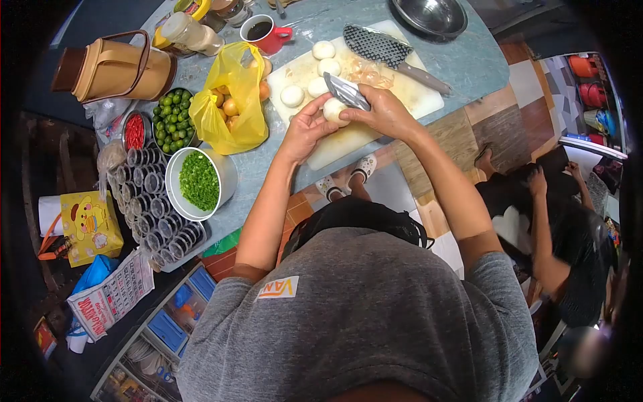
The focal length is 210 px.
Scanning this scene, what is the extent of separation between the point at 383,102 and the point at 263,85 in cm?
24.4

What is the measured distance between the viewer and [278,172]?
33.6cm

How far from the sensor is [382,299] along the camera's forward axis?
0.171 meters

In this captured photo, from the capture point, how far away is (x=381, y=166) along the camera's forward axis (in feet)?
3.948

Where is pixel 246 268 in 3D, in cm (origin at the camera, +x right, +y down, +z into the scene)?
(-12.3, 10.3, 30.6)

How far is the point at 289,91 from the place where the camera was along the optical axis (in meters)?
0.365

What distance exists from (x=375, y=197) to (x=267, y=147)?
3.222 ft

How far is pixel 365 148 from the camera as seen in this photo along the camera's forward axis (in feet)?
1.414

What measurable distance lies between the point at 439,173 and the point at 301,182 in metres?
0.303

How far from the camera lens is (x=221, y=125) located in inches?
10.63

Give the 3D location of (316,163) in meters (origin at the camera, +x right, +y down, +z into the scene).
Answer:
(-0.012, -0.091, 0.439)

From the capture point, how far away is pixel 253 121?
35.5 cm

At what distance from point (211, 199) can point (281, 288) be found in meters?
0.332

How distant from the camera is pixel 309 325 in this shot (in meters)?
0.159

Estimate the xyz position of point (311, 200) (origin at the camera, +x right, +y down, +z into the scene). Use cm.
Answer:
(-7.1, -3.2, 130.4)

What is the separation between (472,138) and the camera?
41.76 inches
